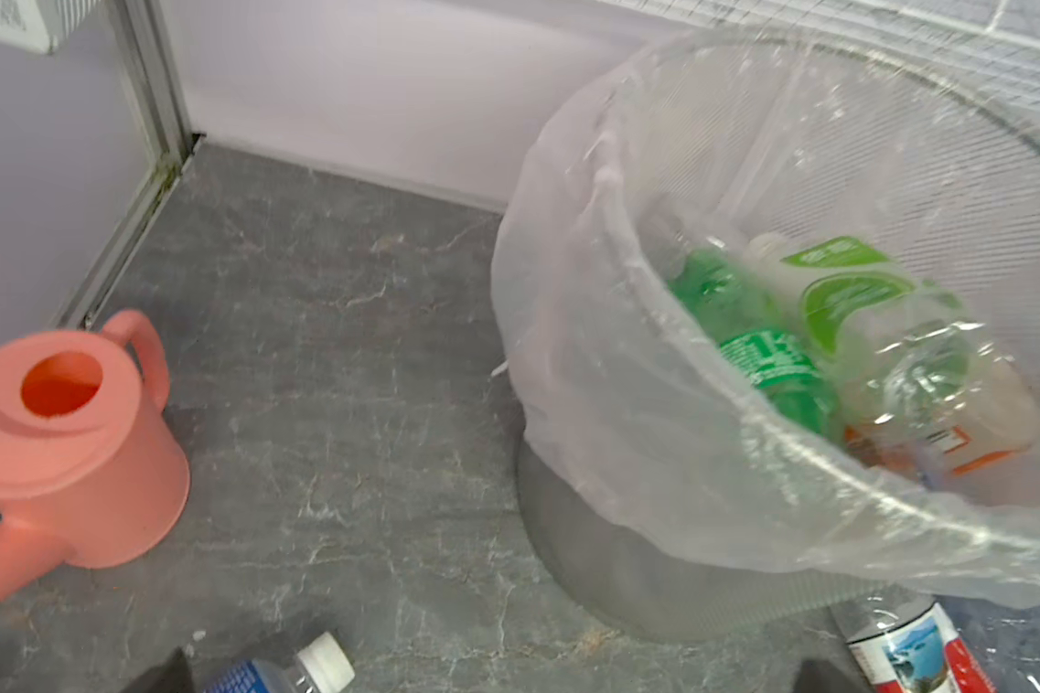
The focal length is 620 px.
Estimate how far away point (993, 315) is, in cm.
31.7
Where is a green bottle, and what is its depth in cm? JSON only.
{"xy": [730, 304], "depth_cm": 30.7}
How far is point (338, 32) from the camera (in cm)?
52.9
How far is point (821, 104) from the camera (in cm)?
32.3
